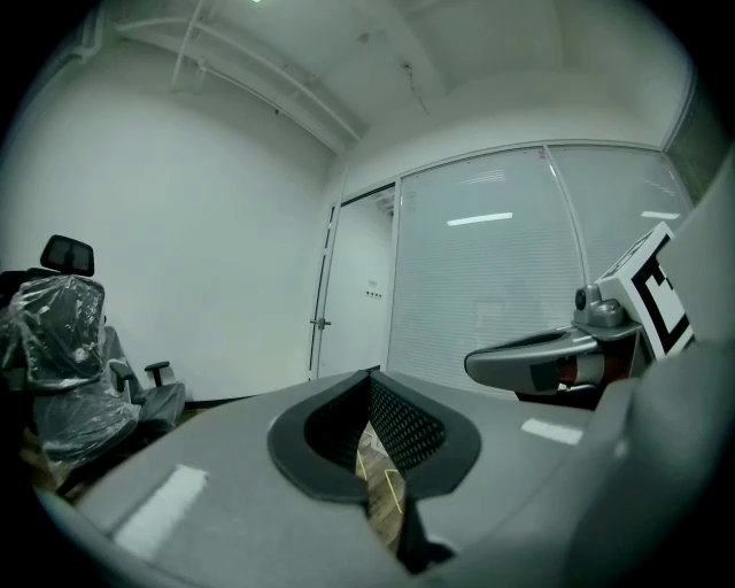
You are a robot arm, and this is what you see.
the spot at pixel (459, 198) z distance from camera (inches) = 39.1
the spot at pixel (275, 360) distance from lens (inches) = 59.3
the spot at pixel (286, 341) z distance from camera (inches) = 63.0
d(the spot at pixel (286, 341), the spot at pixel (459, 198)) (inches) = 75.3
